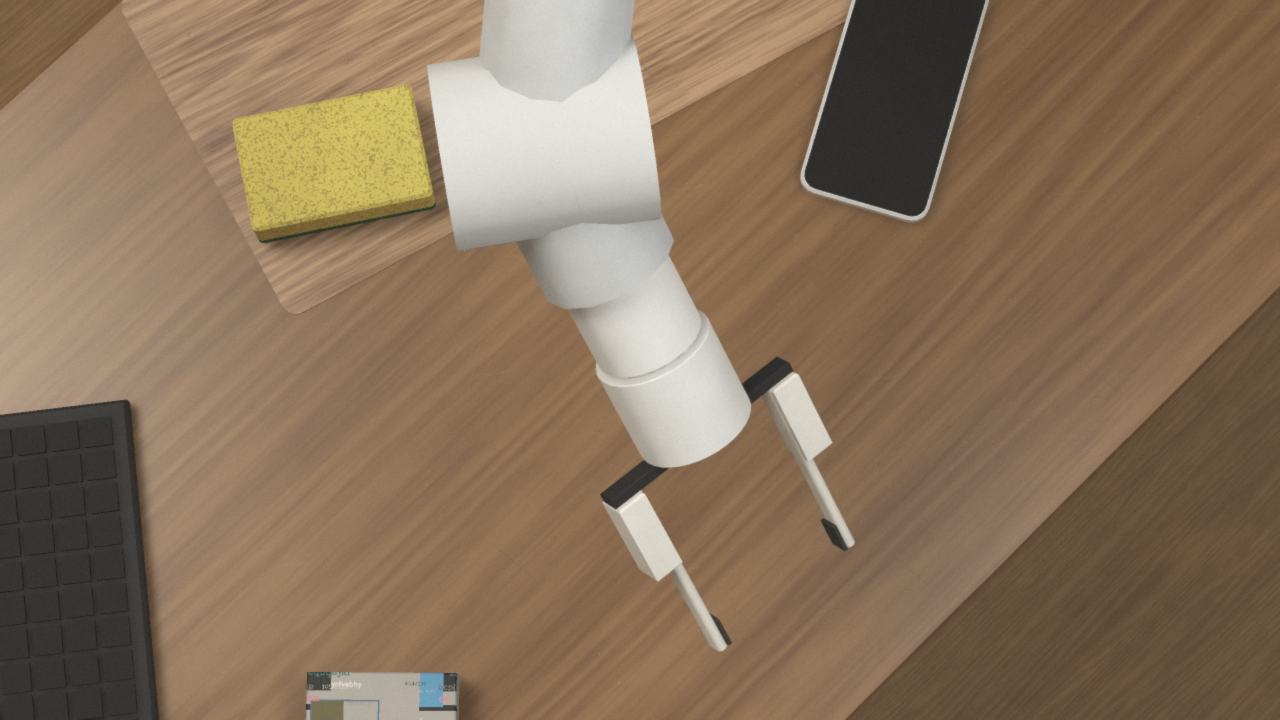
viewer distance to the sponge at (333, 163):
158 cm
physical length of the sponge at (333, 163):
10 cm
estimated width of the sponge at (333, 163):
7 cm
